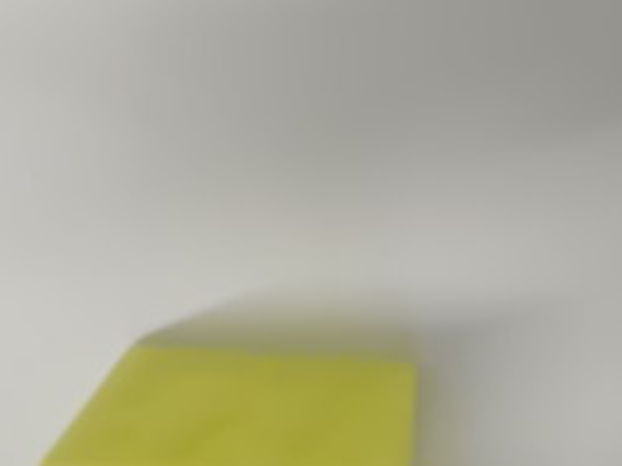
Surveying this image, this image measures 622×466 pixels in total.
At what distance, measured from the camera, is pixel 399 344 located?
0.741 ft

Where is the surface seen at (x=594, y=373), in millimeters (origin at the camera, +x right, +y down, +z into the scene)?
(53, 26, 223)

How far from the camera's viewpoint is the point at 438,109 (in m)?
0.215

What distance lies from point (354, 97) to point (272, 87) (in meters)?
0.014

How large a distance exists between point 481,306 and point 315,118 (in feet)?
0.150

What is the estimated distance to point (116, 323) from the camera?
23.2 centimetres

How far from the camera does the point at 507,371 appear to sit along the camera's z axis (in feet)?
0.737

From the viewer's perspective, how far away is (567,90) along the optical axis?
0.693 feet

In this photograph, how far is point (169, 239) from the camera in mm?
226

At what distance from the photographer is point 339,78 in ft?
0.708

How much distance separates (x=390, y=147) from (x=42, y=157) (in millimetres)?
62

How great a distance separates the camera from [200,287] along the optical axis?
228 millimetres

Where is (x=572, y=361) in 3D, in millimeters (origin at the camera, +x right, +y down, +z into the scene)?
(49, 24, 222)

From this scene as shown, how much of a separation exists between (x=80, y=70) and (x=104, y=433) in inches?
2.59

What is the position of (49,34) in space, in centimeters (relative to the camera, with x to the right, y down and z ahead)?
(-4.5, -3.4, 22.0)

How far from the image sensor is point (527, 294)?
221 millimetres
